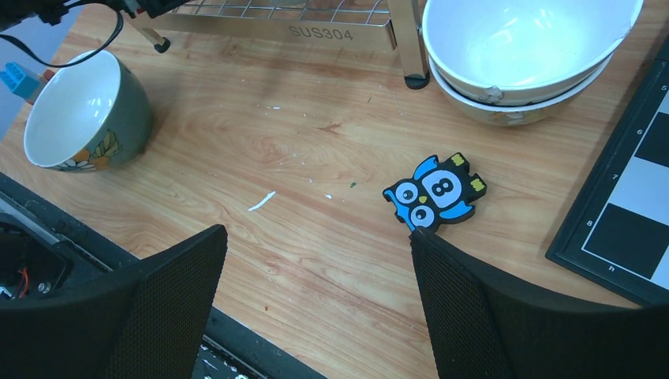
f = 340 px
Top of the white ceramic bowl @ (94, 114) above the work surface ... 0.075 m.
